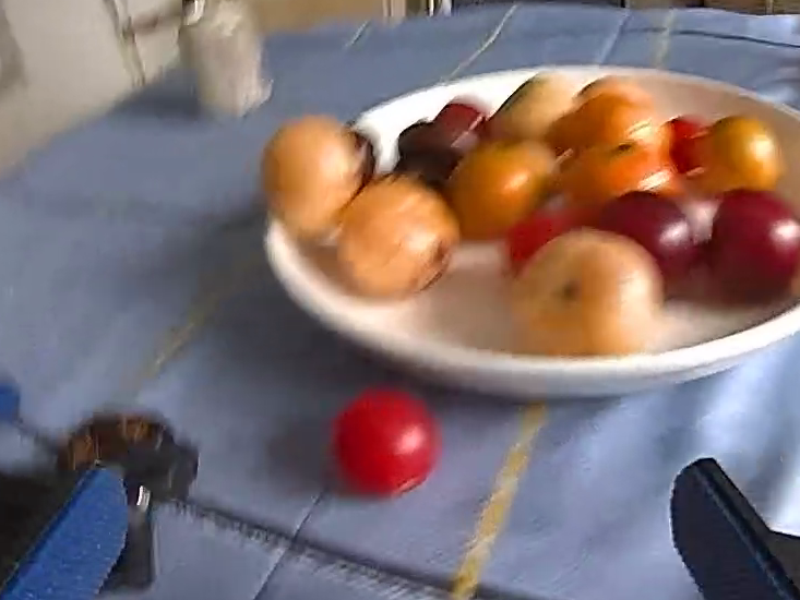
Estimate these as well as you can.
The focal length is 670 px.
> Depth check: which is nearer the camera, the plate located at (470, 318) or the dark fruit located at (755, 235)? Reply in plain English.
That's the dark fruit.
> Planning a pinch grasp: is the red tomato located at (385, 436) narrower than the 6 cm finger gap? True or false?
true
